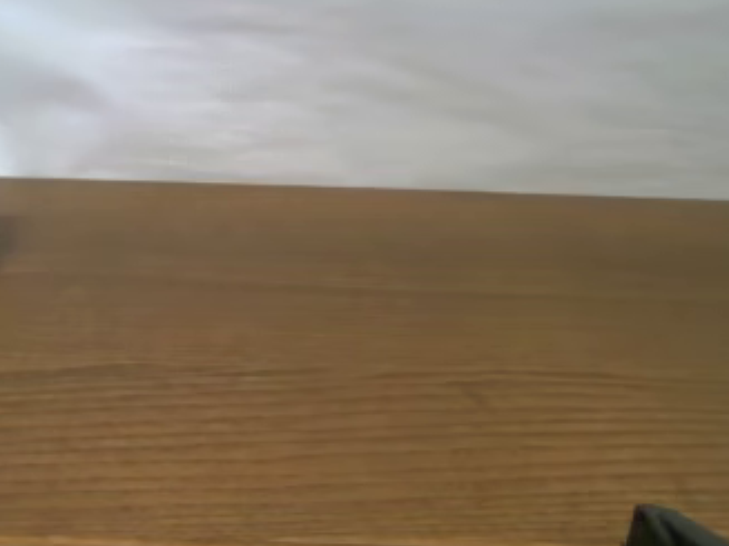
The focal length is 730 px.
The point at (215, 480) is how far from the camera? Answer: It's about 0.325 m away.
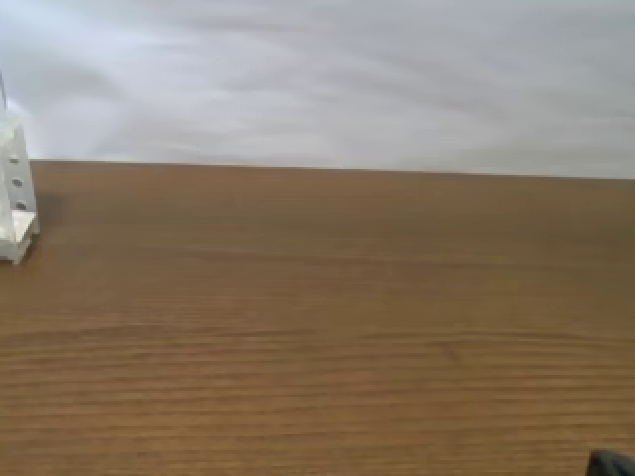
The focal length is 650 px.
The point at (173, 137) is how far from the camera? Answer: It's about 0.610 m away.
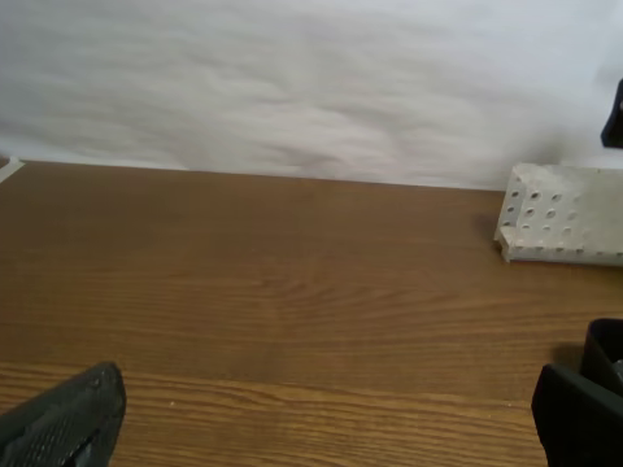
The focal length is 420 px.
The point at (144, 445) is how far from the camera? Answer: It's about 0.268 m away.
